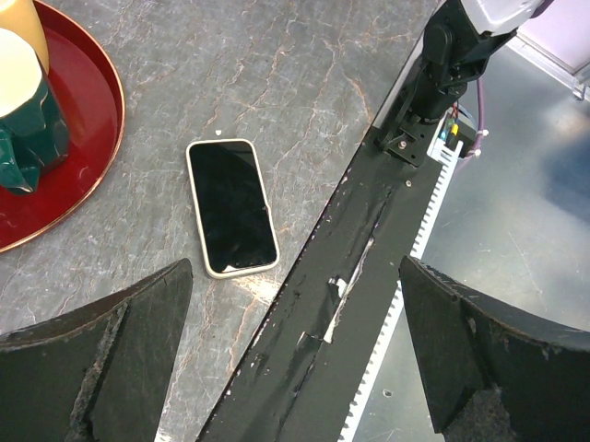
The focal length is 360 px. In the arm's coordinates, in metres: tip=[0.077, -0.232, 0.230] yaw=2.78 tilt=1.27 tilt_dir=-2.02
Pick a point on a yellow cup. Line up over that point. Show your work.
Yellow cup: pixel (19, 17)
Where the gripper would land: (238, 324)
Gap right in the image ≈ -0.203 m
Gap up in the image ≈ 0.230 m
Image right, in the arm's axes = (cos(yaw), sin(yaw)) = (cos(2.78), sin(2.78)) = (-0.935, 0.354)
Image up, in the arm's axes = (-sin(yaw), cos(yaw)) = (-0.354, -0.935)
Move = gap right × image right + gap up × image up = -0.203 × (-0.935, 0.354) + 0.230 × (-0.354, -0.935) = (0.108, -0.287) m
New position = tip + move = (0.077, -0.232) + (0.108, -0.287) = (0.185, -0.519) m
Length of the move = √(0.108² + (-0.287)²) = 0.307 m
Lined up before the move (within 0.02 m)? 0.307 ≥ 0.02, so no
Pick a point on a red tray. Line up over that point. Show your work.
Red tray: pixel (85, 80)
Where the gripper would land: (238, 324)
Gap right in the image ≈ -0.180 m
Gap up in the image ≈ 0.248 m
Image right, in the arm's axes = (cos(yaw), sin(yaw)) = (cos(2.78), sin(2.78)) = (-0.935, 0.354)
Image up, in the arm's axes = (-sin(yaw), cos(yaw)) = (-0.354, -0.935)
Move = gap right × image right + gap up × image up = -0.180 × (-0.935, 0.354) + 0.248 × (-0.354, -0.935) = (0.081, -0.296) m
New position = tip + move = (0.077, -0.232) + (0.081, -0.296) = (0.158, -0.528) m
Length of the move = √(0.081² + (-0.296)²) = 0.307 m
Lined up before the move (within 0.02 m)? 0.307 ≥ 0.02, so no
